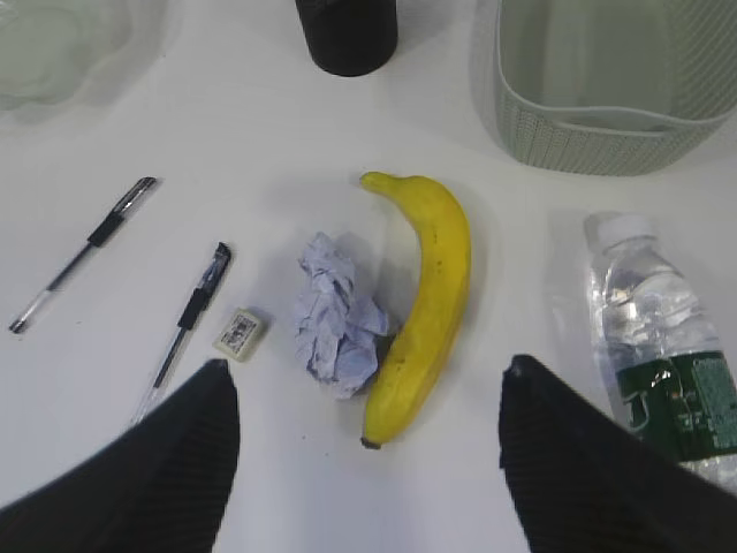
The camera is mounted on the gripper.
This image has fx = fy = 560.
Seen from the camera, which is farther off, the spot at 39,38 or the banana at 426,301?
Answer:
the spot at 39,38
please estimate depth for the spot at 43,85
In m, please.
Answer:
0.516 metres
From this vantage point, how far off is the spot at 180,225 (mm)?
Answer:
447 millimetres
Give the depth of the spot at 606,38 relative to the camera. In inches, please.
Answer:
18.4 inches
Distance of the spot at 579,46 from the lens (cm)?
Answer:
46.7 centimetres
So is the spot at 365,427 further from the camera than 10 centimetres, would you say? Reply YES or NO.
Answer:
YES
